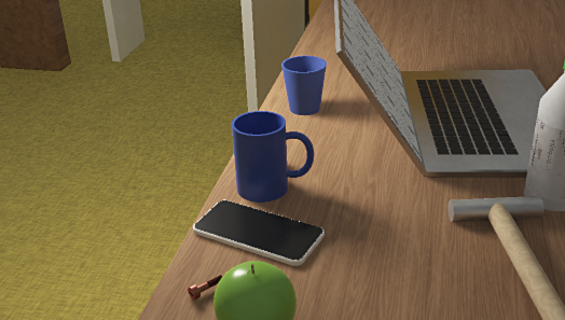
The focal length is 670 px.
range to the surface at column 162, row 221 - 1.910 m
the hammer at column 540, row 290 distance to camera - 0.700 m
viewer distance to the phone at column 260, row 232 - 0.825 m
lens-to-cup at column 304, row 83 distance - 1.075 m
the surface at column 104, row 296 rearward offset from the bolt at column 202, row 288 - 0.905 m
range to the surface at column 405, row 103 - 1.077 m
camera depth of the surface at column 55, row 130 - 2.421 m
the surface at column 359, row 38 depth estimate - 1.012 m
